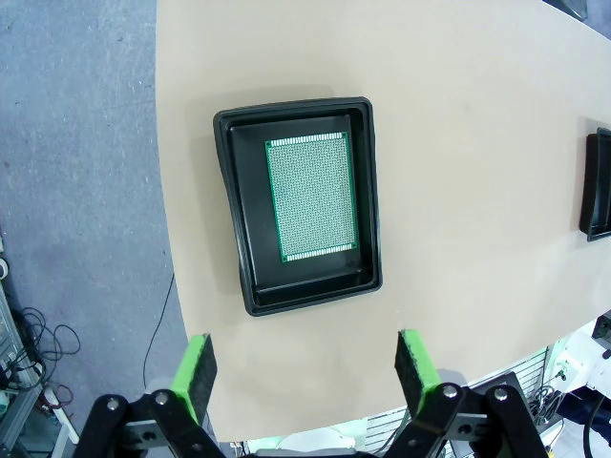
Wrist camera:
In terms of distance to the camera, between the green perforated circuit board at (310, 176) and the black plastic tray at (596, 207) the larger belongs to the black plastic tray.
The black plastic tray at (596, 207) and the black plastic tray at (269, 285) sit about 0.580 m from each other.
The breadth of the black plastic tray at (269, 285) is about 0.131 m.
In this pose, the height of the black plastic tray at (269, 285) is 0.033 m.
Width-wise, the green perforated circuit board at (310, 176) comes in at 0.080 m.
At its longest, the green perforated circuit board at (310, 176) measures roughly 0.118 m.
